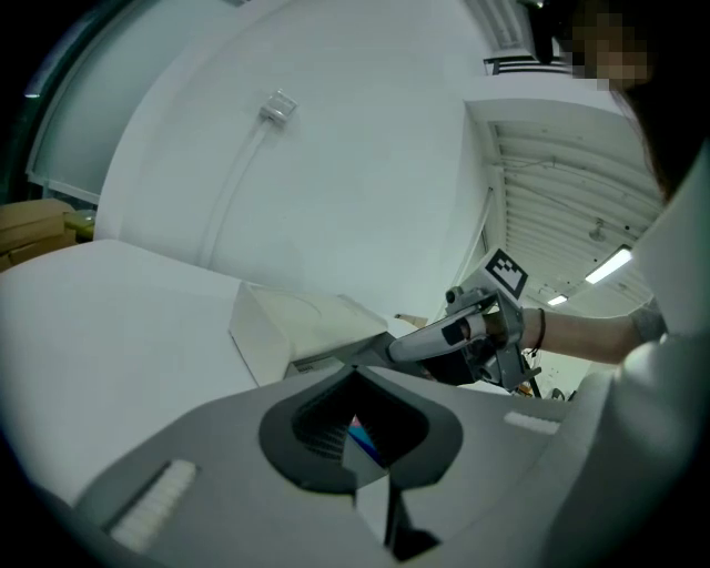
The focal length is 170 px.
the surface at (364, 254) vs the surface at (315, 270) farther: The surface at (364, 254).
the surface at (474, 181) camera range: 1190 millimeters.
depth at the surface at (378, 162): 593 millimeters.
